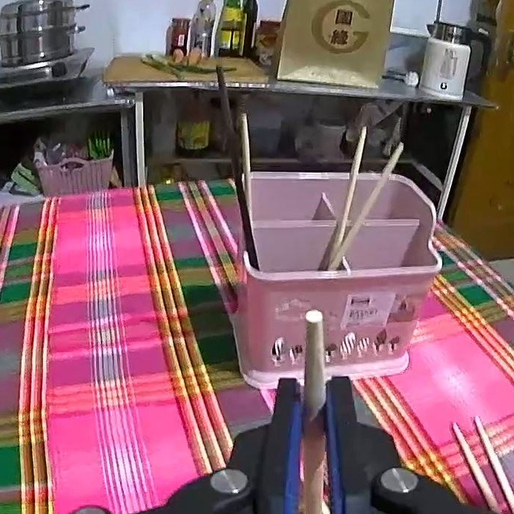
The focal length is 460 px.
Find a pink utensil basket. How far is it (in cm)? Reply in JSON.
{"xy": [372, 300], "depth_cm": 33.3}
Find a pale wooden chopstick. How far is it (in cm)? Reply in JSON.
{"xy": [479, 478], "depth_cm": 30.0}
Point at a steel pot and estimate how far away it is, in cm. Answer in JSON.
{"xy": [38, 26], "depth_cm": 93.8}
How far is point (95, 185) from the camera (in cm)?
112.9
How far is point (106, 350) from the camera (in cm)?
36.1
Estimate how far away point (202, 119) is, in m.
1.435
